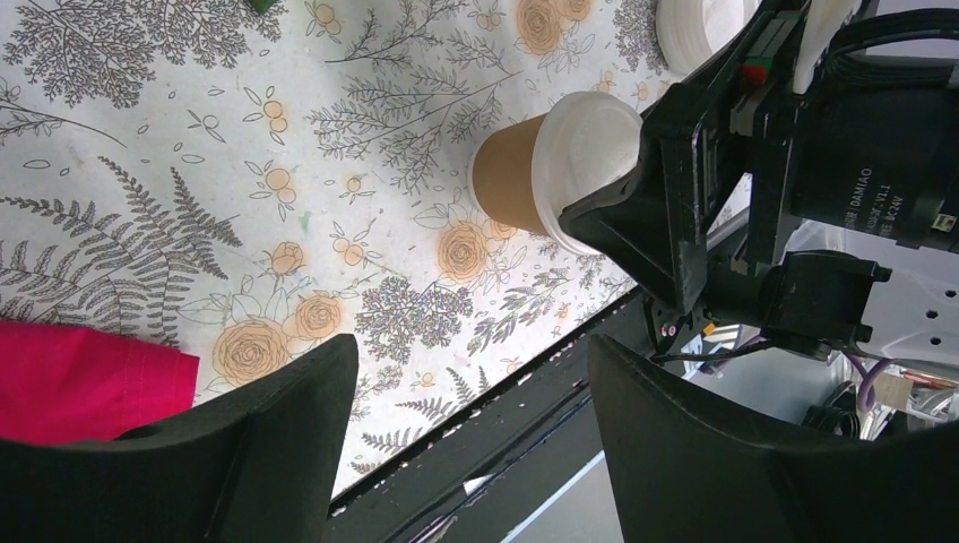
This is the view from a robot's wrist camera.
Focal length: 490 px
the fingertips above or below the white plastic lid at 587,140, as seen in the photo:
below
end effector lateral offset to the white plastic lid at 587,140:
5.6 cm right
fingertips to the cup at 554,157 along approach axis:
12.0 cm
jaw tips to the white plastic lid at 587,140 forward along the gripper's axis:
13.2 cm
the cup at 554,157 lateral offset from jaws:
3.8 cm right
